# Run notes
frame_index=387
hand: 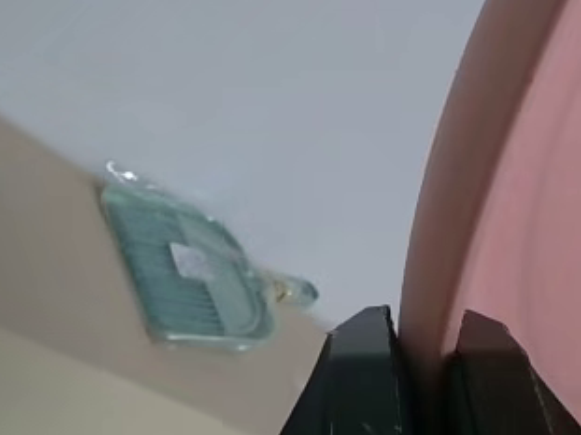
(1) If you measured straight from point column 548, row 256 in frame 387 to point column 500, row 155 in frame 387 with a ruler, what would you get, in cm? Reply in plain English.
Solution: 5 centimeters
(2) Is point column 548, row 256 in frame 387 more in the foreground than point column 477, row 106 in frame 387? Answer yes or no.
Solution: No
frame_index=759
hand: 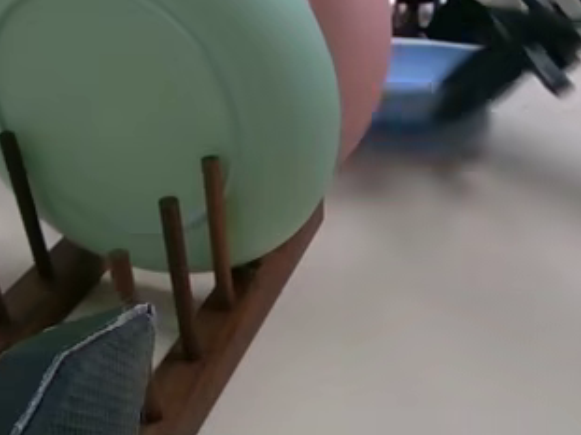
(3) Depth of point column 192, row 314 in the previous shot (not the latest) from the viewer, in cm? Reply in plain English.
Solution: Point column 192, row 314 in the previous shot (not the latest) sits about 53 centimeters away.
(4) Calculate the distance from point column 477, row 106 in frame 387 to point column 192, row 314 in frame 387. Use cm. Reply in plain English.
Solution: They're about 47 centimeters apart.
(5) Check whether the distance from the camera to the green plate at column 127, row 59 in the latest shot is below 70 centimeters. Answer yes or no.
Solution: Yes
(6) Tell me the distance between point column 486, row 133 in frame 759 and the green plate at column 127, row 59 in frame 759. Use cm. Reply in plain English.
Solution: Approximately 32 centimeters.
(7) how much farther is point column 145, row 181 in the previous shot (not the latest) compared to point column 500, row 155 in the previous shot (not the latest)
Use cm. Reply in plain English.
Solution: Roughly 53 centimeters.
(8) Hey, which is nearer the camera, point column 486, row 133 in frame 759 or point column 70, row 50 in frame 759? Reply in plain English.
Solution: It looks like point column 70, row 50 in frame 759 is nearer.
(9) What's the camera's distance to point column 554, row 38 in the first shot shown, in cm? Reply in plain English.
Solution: Close to 7 centimeters.
